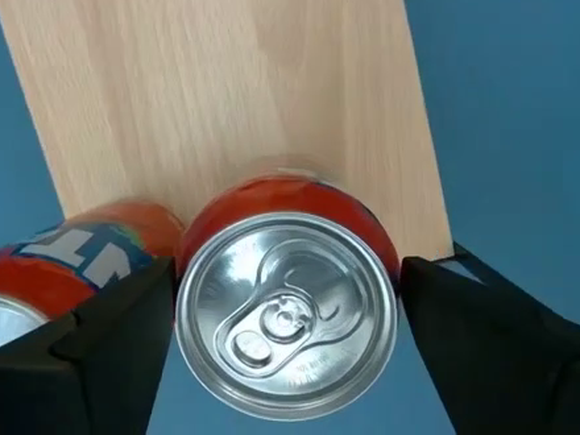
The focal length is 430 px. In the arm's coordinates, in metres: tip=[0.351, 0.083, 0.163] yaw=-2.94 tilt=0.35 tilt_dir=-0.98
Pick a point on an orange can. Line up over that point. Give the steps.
Orange can: pixel (285, 306)
Going straight down, the gripper lands at: (289, 276)
Offset right in the picture ≈ -0.001 m
Offset up in the picture ≈ -0.008 m
Picture right, in the arm's axes = (cos(yaw), sin(yaw)) = (cos(-2.94), sin(-2.94)) = (-0.980, -0.200)
Picture up, in the arm's axes = (-sin(yaw), cos(yaw)) = (0.200, -0.980)
Move = offset right × picture right + offset up × picture up = -0.001 × (-0.980, -0.200) + (-0.008) × (0.200, -0.980) = (-0.001, 0.008) m
New position = tip + move = (0.351, 0.083) + (-0.001, 0.008) = (0.350, 0.091) m
Length of the move = √((-0.001)² + 0.008²) = 0.008 m
Already lined up (within 0.02 m)? 0.008 < 0.02, so yes
